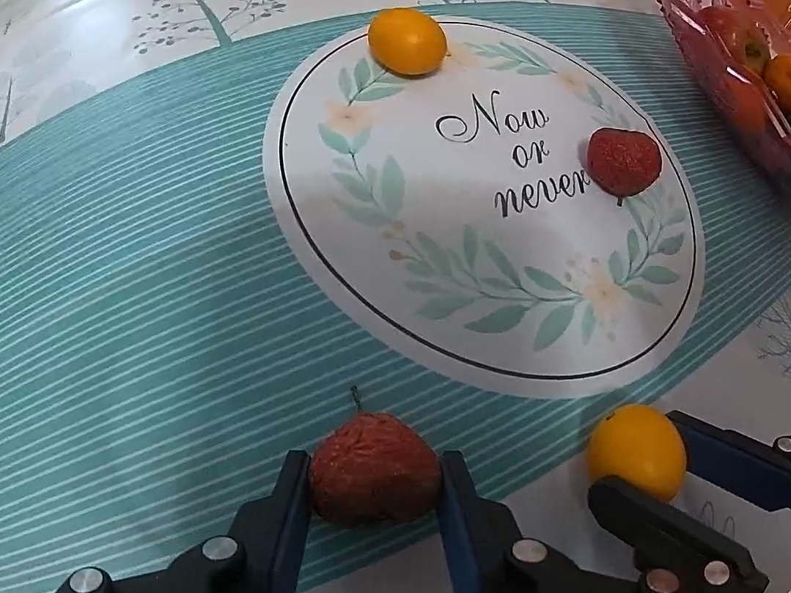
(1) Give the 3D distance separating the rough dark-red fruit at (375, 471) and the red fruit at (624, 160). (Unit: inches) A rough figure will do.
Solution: I'd say 6 inches.
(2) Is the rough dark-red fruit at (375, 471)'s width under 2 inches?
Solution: yep
